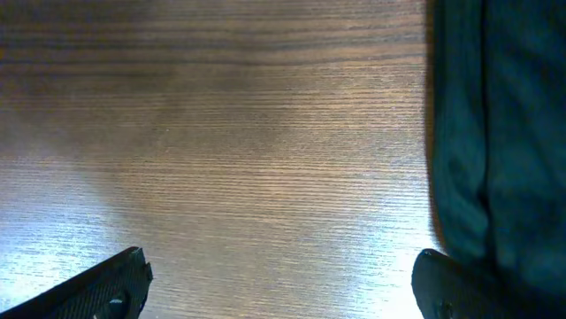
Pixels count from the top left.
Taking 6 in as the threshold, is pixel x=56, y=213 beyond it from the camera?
Yes.
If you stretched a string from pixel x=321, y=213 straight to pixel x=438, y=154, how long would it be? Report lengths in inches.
Approximately 3.2 in.
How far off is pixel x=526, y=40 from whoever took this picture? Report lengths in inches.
Approximately 6.4 in.
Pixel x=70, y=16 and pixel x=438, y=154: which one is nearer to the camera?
Pixel x=438, y=154.
